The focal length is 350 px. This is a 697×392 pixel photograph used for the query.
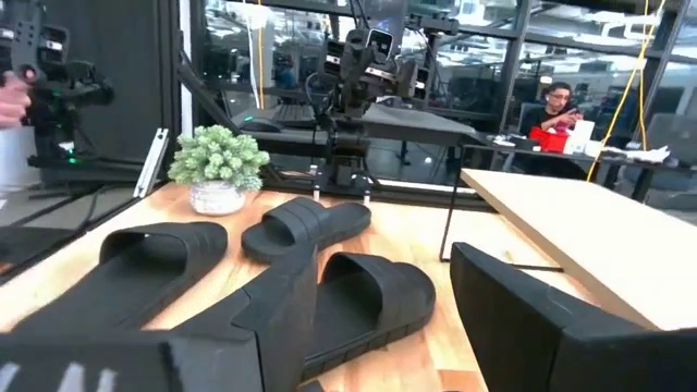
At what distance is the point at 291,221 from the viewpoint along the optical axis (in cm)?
50.1

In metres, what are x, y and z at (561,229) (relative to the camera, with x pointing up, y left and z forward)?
(-0.029, -0.181, 0.310)

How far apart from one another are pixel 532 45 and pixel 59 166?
160.78 inches

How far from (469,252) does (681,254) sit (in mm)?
320

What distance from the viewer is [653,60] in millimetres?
3618

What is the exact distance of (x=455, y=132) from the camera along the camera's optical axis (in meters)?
1.104

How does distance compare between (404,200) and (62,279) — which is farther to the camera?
(404,200)

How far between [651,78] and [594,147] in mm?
1984

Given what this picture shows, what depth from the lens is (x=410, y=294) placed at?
14.56 inches

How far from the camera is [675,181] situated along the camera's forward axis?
10.559ft

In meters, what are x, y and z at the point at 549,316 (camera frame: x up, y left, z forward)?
(-0.022, -0.035, 0.063)

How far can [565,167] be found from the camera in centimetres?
287.9

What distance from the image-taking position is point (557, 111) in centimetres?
336.2

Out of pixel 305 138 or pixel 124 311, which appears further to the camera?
pixel 305 138

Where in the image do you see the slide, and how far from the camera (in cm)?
[370,294], 37.8 cm

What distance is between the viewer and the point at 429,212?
74.9 cm

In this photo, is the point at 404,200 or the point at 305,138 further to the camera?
the point at 305,138

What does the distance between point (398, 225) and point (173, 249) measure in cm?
38.3
